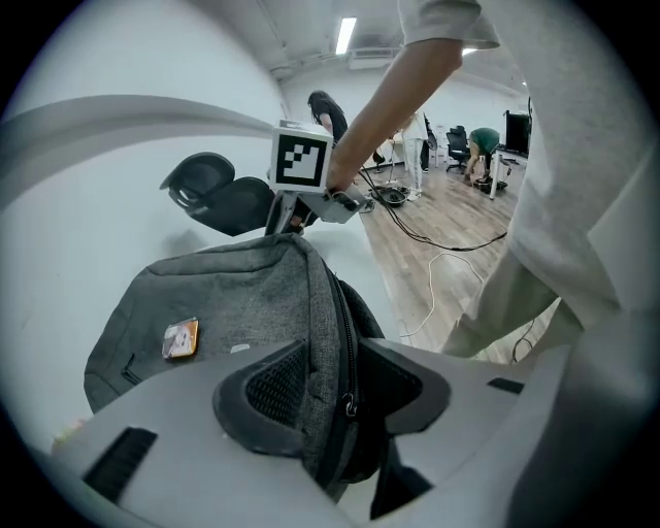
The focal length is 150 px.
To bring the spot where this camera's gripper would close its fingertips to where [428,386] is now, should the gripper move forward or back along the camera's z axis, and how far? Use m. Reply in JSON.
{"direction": "back", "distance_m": 0.064}

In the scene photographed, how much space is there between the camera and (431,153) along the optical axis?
9.727ft

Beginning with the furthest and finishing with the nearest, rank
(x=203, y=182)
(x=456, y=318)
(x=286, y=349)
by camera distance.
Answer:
(x=456, y=318) > (x=203, y=182) > (x=286, y=349)

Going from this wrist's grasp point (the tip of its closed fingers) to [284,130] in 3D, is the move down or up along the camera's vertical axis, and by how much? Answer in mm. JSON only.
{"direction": "up", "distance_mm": 185}

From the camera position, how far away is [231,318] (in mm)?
150

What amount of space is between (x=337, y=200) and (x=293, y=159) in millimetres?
89

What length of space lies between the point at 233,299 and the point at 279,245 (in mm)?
88

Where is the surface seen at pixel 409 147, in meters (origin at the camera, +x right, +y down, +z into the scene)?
(1.207, -1.781, 1.913)

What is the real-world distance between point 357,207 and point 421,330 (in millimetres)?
896

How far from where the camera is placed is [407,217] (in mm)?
1712

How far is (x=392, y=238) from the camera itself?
4.868 feet

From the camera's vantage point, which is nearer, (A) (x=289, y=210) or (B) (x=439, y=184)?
(A) (x=289, y=210)

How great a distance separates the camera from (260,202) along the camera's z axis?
49.4cm

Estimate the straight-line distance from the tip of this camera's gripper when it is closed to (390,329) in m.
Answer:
0.06

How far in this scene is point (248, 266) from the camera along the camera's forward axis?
190 millimetres

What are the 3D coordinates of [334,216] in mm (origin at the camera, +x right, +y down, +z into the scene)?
(5, -72, 229)

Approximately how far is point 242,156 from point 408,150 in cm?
229.2

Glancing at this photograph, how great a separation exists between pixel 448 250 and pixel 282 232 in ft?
4.79

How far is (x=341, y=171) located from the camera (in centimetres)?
19.2

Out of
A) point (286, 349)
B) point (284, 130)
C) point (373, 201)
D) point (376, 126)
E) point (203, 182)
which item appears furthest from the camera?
point (373, 201)

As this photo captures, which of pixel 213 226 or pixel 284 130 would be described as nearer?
pixel 284 130

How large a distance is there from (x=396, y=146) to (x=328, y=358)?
4.39 metres

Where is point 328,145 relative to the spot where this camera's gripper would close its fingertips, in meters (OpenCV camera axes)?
(-0.011, -0.179, 0.033)

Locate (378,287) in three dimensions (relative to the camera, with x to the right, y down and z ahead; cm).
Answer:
(5.8, 2.8, 18.4)

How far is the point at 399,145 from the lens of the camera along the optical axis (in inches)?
118.19

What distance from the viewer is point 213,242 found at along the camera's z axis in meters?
0.79

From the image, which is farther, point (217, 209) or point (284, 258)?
point (217, 209)
